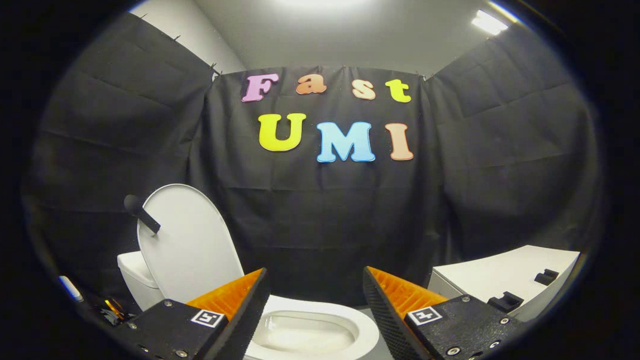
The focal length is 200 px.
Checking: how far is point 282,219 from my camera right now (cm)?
110.4cm
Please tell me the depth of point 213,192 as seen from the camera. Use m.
1.084m
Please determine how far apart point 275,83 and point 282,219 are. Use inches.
42.8in
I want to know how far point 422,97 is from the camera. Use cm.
123.5cm
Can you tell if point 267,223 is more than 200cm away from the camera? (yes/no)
no
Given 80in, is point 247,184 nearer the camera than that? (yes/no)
yes
